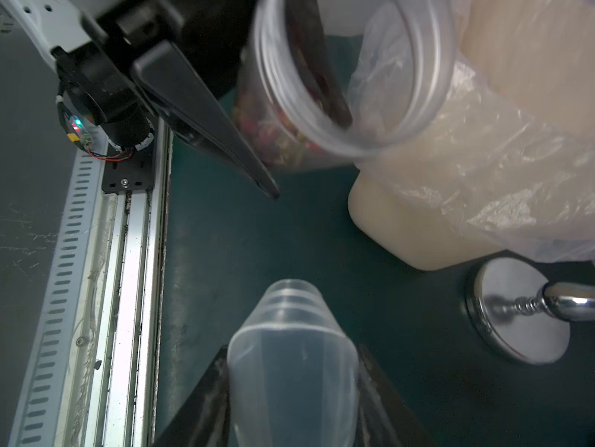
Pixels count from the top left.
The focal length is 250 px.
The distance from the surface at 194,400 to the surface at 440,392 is 16 inches.
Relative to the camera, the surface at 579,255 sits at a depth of 8 inches.
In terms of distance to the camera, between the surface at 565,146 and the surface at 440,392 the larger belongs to the surface at 440,392.
